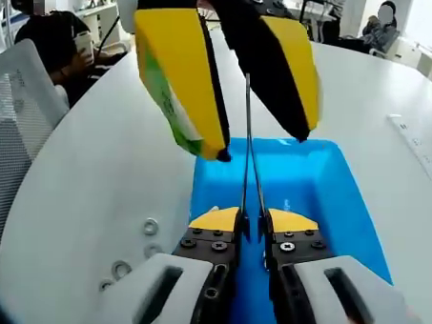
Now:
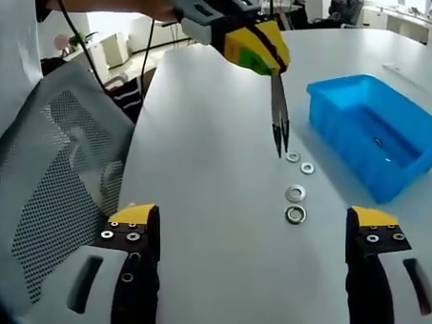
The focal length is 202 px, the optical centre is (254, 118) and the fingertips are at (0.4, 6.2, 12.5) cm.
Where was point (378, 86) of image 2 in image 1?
[337, 161]
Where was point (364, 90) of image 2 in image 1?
[320, 162]
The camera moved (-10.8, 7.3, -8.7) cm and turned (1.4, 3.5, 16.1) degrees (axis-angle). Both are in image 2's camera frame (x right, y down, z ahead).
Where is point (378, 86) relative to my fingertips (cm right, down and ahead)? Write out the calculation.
Same point in image 1: (337, 161)
Lens distortion: too large to triangulate
Depth ≈ 25.5 cm
Right of the camera ≈ 18.2 cm
Down from the camera ≈ -4.8 cm
Offset = (right, down, depth) − fingertips = (18.2, -4.8, 25.5) − (0.4, 6.2, 12.5) = (17.8, -11.0, 13.0) cm
Would closing now pinch that exact spot? no
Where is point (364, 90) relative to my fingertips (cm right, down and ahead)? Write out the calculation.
Same point in image 1: (320, 162)
Lens distortion: too large to triangulate
Depth ≈ 27.6 cm
Right of the camera ≈ 17.0 cm
Down from the camera ≈ -4.5 cm
Offset = (right, down, depth) − fingertips = (17.0, -4.5, 27.6) − (0.4, 6.2, 12.5) = (16.6, -10.7, 15.1) cm
Would closing now pinch that exact spot? no
